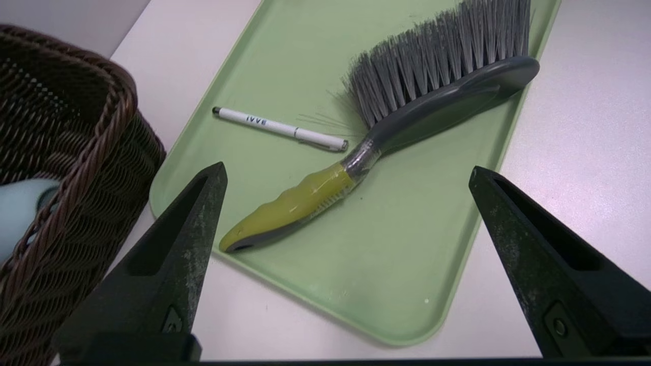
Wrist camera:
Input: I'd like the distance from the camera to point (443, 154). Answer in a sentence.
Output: The depth of point (443, 154) is 25.8 cm.
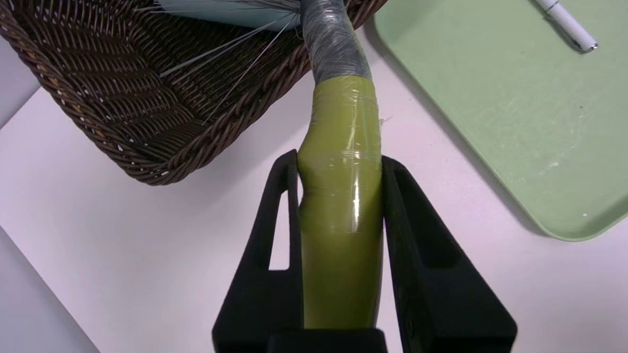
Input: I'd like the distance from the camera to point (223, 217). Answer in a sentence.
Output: The depth of point (223, 217) is 33.2 cm.
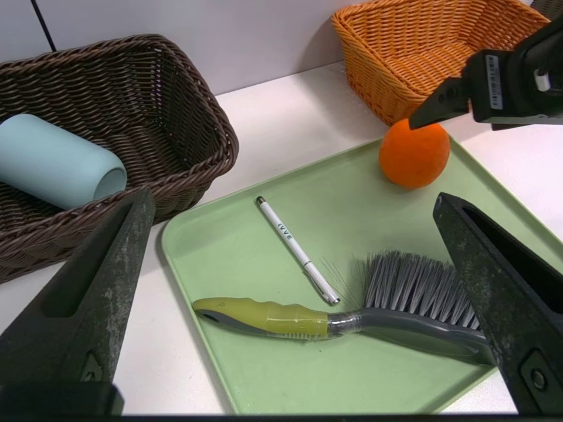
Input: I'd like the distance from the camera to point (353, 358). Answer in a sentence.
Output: The depth of point (353, 358) is 33.2 cm.
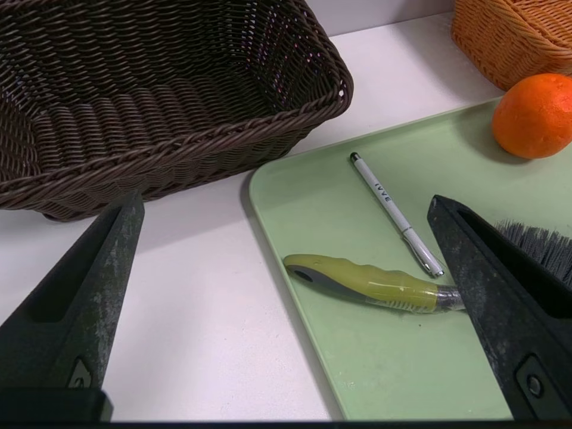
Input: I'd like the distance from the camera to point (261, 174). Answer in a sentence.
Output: The depth of point (261, 174) is 36.1 cm.
